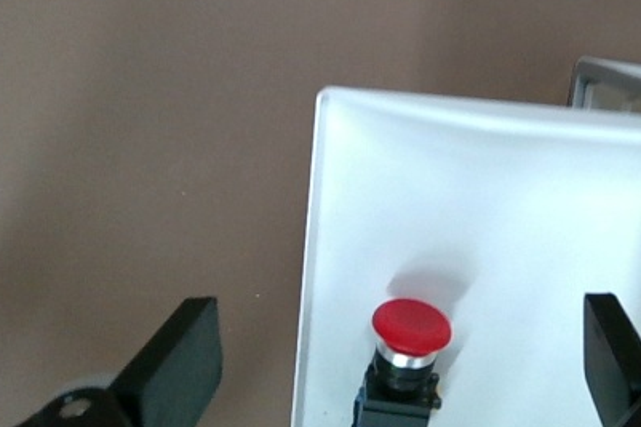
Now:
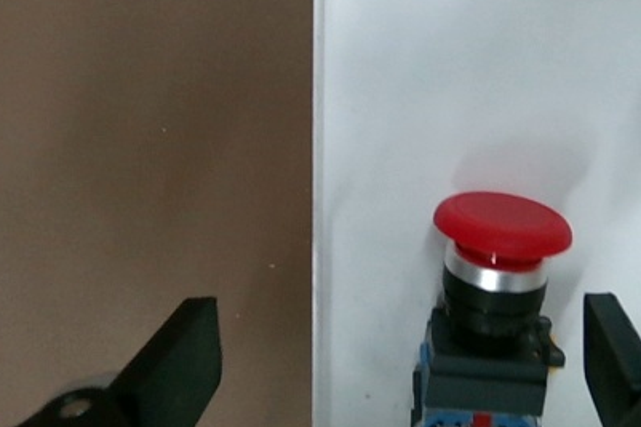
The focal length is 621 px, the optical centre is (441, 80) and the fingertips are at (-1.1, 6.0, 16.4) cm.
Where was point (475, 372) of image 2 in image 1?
[389, 410]
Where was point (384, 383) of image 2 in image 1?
[336, 405]
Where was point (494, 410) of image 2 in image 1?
out of view
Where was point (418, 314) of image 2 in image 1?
[359, 366]
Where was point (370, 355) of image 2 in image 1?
[328, 389]
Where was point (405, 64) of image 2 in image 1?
[363, 223]
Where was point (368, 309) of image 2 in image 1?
[329, 361]
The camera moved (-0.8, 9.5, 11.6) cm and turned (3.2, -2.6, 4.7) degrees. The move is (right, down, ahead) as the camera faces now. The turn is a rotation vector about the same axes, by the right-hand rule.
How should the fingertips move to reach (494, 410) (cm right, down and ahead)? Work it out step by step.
In image 1: out of view, so can't triangulate
Estimated depth ≈ 17.1 cm
Right of the camera = (x − centre x) × depth / focal length = (494 − 441) × 17.1 / 621 = 1.5 cm
Down from the camera = (y − centre y) × depth / focal length = (410 − 80) × 17.1 / 621 = 9.1 cm
From the fingertips = (right, down, depth) − fingertips = (1.5, 9.1, 17.1) − (-1.1, 6.0, 16.4) = (2.6, 3.1, 0.7) cm
Between the fingers? no
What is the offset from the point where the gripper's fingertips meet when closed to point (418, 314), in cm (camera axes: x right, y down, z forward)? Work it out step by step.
In image 1: (359, 366)
Lens distortion: small
Without the rotation = (359, 366) rotated by (-3.2, 2.6, -4.7) degrees = (411, 413)
Parallax in y = 413 − 314 = 99 px
Pixels from centre = 413 − 80 = 333 px
Depth = (focal length × move down − pixels from centre × move ahead) / parallax = (621 × 9.5 − 333 × 11.6) / 99 = (5899.5 − 3862.8) / 99 = 2036.7 / 99 = 20.6 cm
Right of the camera = (x − centre x) × depth / focal length = (418 − 441) × 20.6 / 621 = -0.8 cm
Down from the camera = (y − centre y) × depth / focal length = (314 − 80) × 20.6 / 621 = 7.8 cm
From the fingertips = (right, down, depth) − fingertips = (-0.8, 7.8, 20.6) − (-1.1, 6.0, 16.4) = (0.3, 1.8, 4.2) cm
Between the fingers? no
